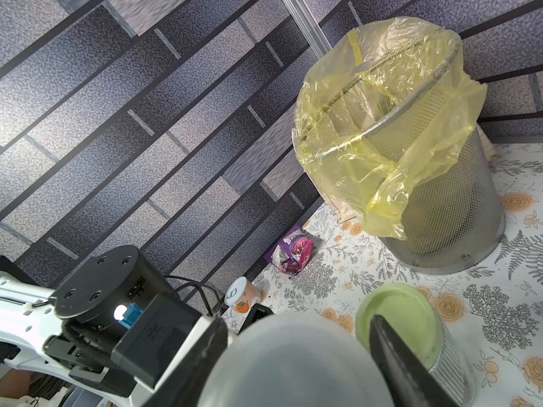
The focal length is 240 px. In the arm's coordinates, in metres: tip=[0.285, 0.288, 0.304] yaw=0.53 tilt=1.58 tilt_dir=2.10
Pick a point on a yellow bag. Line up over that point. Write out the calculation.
Yellow bag: at (372, 134)
Where the gripper would land: below the image
Gap right in the image ≈ 0.078 m
Gap up in the image ≈ 0.188 m
Image right, in the arm's axes = (cos(yaw), sin(yaw)) = (cos(0.53), sin(0.53)) = (0.863, 0.506)
Image up, in the arm's axes = (-sin(yaw), cos(yaw)) = (-0.506, 0.863)
Move = gap right · image right + gap up · image up = 0.078 · (0.863, 0.506) + 0.188 · (-0.506, 0.863) = (-0.028, 0.202) m
New position = tip + move = (0.285, 0.288) + (-0.028, 0.202) = (0.257, 0.490) m
Length of the move = √((-0.028)² + 0.202²) = 0.204 m
Lined up before moving (within 0.02 m)? 0.204 ≥ 0.02, so no
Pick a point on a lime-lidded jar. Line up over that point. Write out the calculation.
Lime-lidded jar: at (396, 302)
Where the gripper would land: below the image
Gap right in the image ≈ 0.011 m
Gap up in the image ≈ 0.118 m
Image right, in the arm's axes = (cos(yaw), sin(yaw)) = (cos(0.53), sin(0.53)) = (0.863, 0.506)
Image up, in the arm's axes = (-sin(yaw), cos(yaw)) = (-0.506, 0.863)
Move = gap right · image right + gap up · image up = 0.011 · (0.863, 0.506) + 0.118 · (-0.506, 0.863) = (-0.050, 0.107) m
New position = tip + move = (0.285, 0.288) + (-0.050, 0.107) = (0.235, 0.395) m
Length of the move = √((-0.050)² + 0.107²) = 0.118 m
Lined up before moving (within 0.02 m)? 0.118 ≥ 0.02, so no
